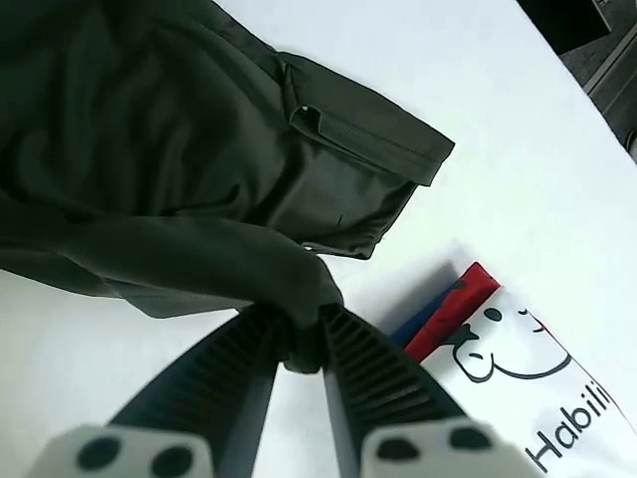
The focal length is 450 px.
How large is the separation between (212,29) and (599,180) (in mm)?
326

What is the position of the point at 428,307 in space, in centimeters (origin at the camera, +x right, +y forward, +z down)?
(7.1, 32.1, 4.8)

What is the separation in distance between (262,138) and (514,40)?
0.227 metres

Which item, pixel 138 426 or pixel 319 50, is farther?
pixel 319 50

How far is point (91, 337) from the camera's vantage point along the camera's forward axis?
265mm

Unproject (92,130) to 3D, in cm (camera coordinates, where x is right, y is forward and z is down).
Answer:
(-13.3, 25.3, -6.1)

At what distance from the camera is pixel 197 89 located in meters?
0.269

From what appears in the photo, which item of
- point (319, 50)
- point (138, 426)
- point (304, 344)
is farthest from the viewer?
point (319, 50)

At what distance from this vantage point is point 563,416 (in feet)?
0.894

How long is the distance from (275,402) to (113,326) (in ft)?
0.365

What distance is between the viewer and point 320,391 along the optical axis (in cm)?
30.3

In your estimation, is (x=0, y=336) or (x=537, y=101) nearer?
(x=0, y=336)

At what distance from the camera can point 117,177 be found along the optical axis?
25.6 cm

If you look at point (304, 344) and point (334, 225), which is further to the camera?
point (334, 225)

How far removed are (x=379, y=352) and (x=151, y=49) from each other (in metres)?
0.238

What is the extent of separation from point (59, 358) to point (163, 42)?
0.637ft

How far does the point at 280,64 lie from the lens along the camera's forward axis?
0.288 m

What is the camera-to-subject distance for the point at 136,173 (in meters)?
0.258

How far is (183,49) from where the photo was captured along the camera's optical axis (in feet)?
0.877

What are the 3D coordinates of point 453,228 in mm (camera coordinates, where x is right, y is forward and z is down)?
(94, 337, -8)

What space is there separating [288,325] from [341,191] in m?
0.181

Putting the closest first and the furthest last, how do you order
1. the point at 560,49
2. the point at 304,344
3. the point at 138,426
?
the point at 138,426 → the point at 304,344 → the point at 560,49

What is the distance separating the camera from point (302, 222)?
0.946 feet
